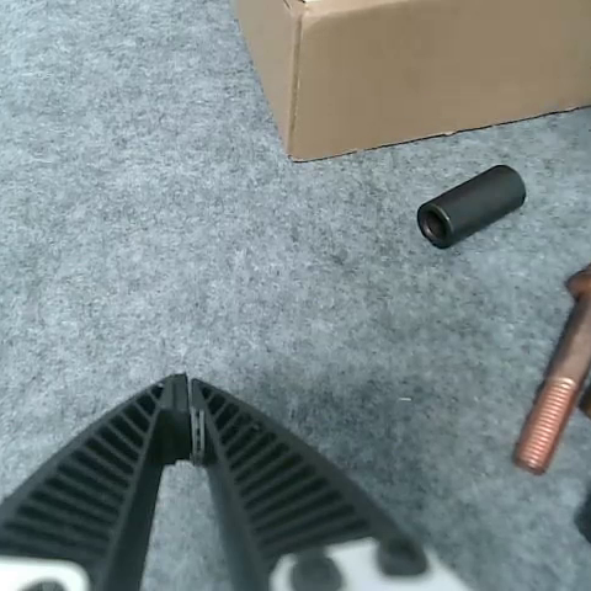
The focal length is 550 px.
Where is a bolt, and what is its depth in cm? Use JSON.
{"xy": [568, 371], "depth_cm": 17.1}
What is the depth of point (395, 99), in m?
0.21
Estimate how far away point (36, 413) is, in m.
0.18
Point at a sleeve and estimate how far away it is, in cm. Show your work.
Position in the image: (470, 205)
Edge pixels: (460, 185), (483, 228)
Apparent span = √((483 - 460)² + (228 - 185)²) = 49 px
Physical span ≈ 1.7 cm
Distance from the camera = focal length · physical span / apparent span = 550 · 1.7 / 49 = 19.1 cm
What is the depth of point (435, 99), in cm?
21.0
